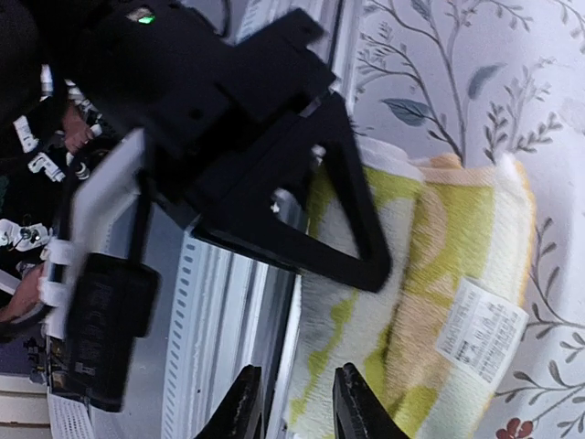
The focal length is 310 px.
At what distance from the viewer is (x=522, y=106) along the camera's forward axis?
4.43 inches

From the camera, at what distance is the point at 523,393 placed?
0.295 feet

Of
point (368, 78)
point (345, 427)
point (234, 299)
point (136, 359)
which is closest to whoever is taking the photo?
point (345, 427)

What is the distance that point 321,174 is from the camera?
0.130 meters

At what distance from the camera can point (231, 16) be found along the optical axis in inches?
13.92

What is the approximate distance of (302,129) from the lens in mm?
98

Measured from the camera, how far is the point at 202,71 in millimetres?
69

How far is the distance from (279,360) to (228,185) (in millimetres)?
167

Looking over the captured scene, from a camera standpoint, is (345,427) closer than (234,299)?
Yes

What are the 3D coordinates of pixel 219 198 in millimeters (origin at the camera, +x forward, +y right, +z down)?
(86, -21, -5)

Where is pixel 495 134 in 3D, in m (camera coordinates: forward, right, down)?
(0.121, 0.094, -0.038)

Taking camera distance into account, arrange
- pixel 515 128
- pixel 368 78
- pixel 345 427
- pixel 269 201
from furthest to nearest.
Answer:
pixel 368 78 → pixel 515 128 → pixel 269 201 → pixel 345 427

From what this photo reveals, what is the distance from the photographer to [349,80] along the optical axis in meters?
0.191

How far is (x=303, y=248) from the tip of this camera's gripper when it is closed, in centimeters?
4.3

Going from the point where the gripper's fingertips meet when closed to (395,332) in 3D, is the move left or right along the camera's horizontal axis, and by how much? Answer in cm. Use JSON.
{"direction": "right", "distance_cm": 4.1}

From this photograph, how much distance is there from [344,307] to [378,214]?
0.040 metres

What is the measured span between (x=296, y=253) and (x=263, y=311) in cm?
11.9

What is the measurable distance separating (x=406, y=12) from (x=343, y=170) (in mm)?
140

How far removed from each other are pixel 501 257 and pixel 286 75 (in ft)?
0.309

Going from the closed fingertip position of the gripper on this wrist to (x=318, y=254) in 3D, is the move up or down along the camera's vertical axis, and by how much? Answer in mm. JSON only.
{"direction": "up", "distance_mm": 39}

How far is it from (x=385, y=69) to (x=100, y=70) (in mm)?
156

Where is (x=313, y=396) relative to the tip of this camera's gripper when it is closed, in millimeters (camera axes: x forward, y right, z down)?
(13, 6, 17)

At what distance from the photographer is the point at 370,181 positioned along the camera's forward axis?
121mm

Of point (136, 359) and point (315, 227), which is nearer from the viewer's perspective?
point (315, 227)

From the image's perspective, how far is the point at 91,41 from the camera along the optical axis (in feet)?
0.266

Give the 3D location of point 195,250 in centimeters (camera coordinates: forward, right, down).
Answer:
(27.7, -9.1, 3.0)

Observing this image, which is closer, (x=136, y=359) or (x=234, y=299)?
(x=234, y=299)
